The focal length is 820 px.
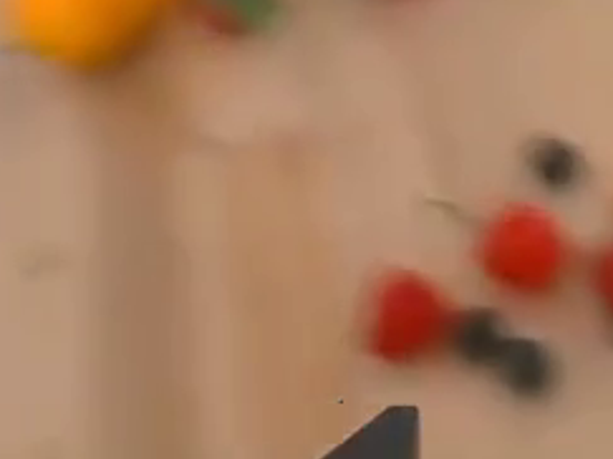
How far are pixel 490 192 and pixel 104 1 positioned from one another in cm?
17.5

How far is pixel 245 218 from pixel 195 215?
0.065 ft

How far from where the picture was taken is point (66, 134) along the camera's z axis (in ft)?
1.144

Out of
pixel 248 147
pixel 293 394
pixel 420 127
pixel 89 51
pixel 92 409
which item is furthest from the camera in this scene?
pixel 89 51

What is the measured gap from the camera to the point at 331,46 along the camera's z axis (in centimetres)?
32.9

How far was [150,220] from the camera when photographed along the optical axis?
0.305m

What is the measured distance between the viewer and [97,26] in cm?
34.5

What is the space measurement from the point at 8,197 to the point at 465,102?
176 mm

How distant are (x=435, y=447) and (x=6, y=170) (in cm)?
21.4

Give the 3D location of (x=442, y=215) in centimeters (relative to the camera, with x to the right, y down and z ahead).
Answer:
(4.4, -0.5, 26.2)

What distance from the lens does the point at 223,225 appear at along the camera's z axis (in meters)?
0.291

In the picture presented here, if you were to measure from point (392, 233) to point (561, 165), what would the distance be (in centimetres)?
5.8

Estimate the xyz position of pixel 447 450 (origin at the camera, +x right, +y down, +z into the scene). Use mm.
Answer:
(38, 59, 214)

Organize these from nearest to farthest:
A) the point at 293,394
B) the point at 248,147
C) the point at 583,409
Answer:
the point at 583,409
the point at 293,394
the point at 248,147

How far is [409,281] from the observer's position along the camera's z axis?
227mm

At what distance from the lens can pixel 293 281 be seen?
26.6 cm

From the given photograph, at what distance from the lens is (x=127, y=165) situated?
0.327m

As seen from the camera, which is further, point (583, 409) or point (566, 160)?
point (566, 160)

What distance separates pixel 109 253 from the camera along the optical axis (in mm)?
302

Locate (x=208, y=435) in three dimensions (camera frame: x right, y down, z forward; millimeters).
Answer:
(-28, 60, 244)

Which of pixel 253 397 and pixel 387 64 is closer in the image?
pixel 253 397

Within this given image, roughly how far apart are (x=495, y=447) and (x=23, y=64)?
0.277 metres

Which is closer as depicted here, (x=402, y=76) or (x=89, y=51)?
(x=402, y=76)
